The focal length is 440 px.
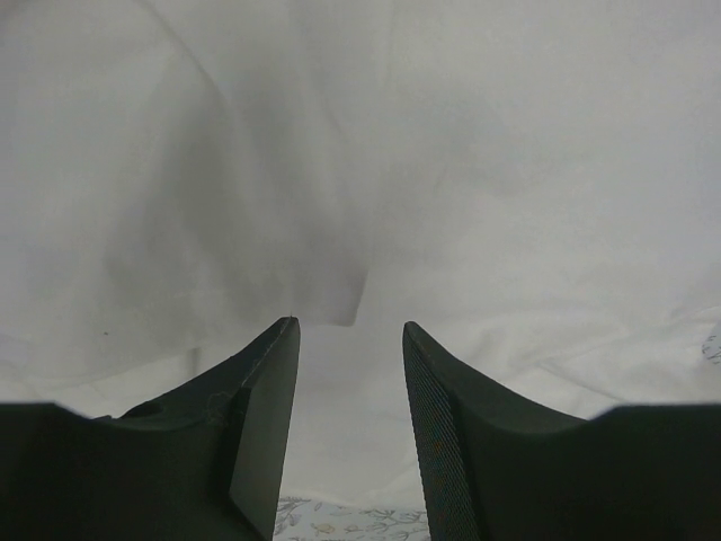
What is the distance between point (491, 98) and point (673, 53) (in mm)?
58

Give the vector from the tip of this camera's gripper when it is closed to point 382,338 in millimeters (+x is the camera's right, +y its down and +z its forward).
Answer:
(15, 11, 54)

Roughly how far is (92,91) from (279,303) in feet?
0.327

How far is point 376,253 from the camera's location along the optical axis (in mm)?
176

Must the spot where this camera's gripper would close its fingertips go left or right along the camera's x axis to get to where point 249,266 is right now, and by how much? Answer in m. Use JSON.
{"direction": "left", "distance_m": 0.039}

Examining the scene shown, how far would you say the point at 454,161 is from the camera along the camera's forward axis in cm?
15.6

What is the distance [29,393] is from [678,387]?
0.336m

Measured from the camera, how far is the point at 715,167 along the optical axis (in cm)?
16.3

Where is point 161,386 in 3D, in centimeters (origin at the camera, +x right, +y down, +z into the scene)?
(-9.2, 5.4, 21.2)

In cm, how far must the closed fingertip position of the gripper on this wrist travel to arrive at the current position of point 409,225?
4.8

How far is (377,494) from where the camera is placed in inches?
11.23

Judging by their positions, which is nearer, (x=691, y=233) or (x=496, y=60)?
(x=496, y=60)

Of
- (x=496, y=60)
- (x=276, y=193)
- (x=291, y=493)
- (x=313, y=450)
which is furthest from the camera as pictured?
(x=291, y=493)

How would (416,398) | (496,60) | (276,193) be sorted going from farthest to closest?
(276,193) > (496,60) > (416,398)

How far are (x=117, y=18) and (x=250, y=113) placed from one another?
44 mm

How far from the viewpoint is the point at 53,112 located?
0.450 ft

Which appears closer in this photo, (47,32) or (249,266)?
(47,32)

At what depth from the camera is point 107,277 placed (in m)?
0.174

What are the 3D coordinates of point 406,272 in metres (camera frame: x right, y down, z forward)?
(0.022, -0.001, 0.182)

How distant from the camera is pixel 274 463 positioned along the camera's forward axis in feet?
0.350

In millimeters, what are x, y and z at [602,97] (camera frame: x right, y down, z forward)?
(83, -59, 145)

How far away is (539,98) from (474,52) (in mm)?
28

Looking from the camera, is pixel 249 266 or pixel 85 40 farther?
pixel 249 266

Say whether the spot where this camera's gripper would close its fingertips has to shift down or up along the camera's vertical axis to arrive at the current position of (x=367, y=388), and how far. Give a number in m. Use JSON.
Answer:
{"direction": "down", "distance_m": 0.039}

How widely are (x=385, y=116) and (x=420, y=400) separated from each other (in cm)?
9.1

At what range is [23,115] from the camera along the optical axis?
5.40 inches

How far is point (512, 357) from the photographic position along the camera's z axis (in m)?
0.217
